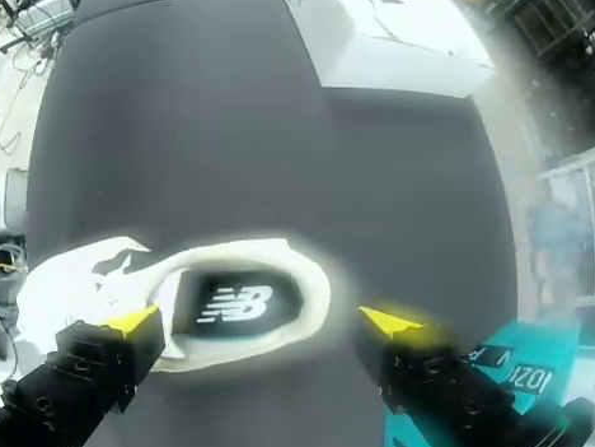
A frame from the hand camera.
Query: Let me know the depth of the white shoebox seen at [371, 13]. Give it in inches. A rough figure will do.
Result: 14 in
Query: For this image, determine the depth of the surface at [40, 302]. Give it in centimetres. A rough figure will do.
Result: 14 cm
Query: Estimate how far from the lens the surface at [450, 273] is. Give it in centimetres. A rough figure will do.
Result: 31 cm
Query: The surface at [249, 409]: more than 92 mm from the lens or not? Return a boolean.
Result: true
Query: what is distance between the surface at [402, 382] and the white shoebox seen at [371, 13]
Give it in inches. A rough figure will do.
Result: 20 in
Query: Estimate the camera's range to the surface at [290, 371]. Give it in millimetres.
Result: 246 mm
